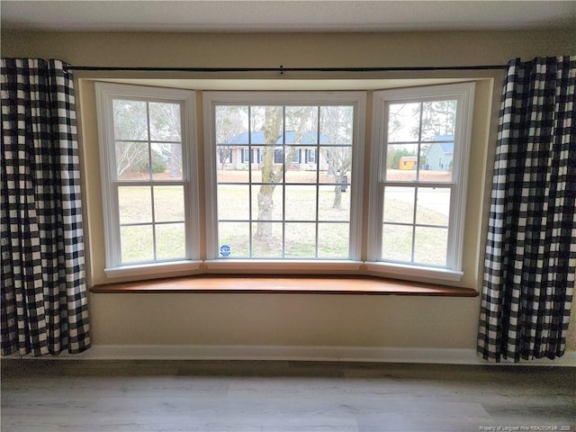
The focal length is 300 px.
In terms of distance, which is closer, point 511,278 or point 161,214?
point 511,278

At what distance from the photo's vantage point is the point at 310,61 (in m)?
2.01

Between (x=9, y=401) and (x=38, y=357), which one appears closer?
(x=9, y=401)

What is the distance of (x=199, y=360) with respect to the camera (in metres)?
2.21

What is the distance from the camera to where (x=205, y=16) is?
1.79 meters

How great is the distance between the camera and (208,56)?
2.01m

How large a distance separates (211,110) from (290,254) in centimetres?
128

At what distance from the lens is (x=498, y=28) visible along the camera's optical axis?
190cm

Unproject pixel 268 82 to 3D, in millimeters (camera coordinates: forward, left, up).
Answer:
(2090, 135, 930)

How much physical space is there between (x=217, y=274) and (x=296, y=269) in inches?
25.0

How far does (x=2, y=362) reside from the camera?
2.13m

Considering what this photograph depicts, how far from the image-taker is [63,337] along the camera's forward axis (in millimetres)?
2090

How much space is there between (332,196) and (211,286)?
114cm

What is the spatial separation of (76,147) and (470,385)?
301cm

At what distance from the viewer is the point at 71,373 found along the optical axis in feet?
6.74

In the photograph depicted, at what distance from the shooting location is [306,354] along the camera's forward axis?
2.22 m

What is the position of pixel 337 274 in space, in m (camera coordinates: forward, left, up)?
(2.40, -0.40, -0.46)

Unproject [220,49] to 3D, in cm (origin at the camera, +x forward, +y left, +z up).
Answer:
(200, 45, 111)

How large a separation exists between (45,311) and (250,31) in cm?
230

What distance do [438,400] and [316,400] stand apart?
751 mm
